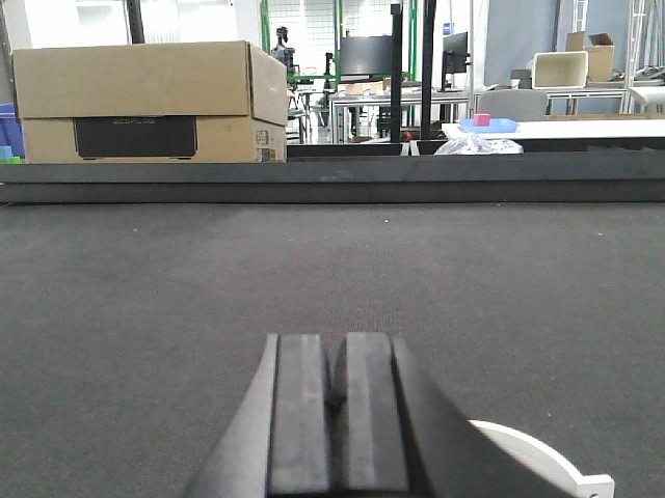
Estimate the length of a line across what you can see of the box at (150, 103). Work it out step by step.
Actual size ≈ 21.1 cm
Edge pixels: (150, 45), (151, 161)
Size in the image = √((151 - 150)² + (161 - 45)²) = 116 px
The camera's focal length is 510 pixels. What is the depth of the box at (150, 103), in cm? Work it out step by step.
Depth = focal length × actual size / size in the image = 510 × 21.1 / 116 = 92.8 cm
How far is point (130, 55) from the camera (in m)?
0.946
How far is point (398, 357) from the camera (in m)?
0.102
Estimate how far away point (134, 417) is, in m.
0.374
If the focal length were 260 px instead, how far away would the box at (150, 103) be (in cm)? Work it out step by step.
Depth = focal length × actual size / size in the image = 260 × 21.1 / 116 = 47.3 cm
